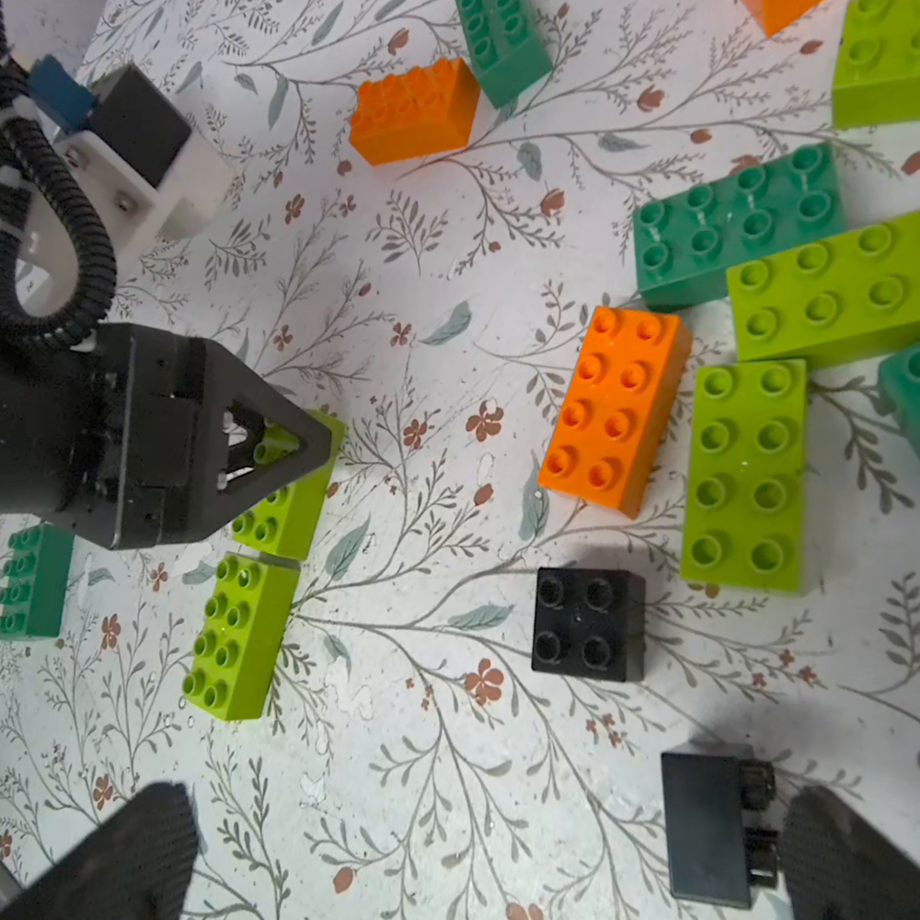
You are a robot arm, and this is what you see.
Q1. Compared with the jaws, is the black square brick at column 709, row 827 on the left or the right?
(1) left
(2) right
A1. 2

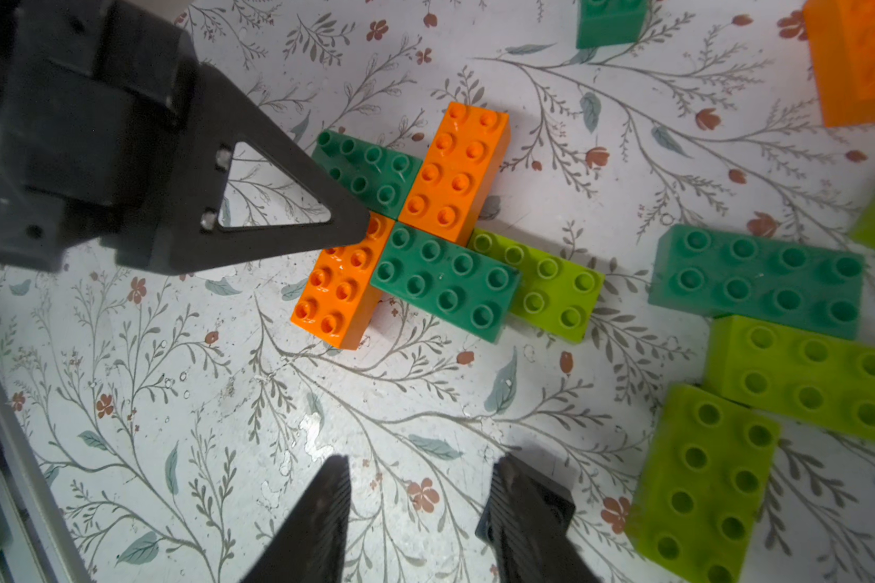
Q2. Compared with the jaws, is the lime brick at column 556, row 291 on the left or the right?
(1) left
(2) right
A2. 2

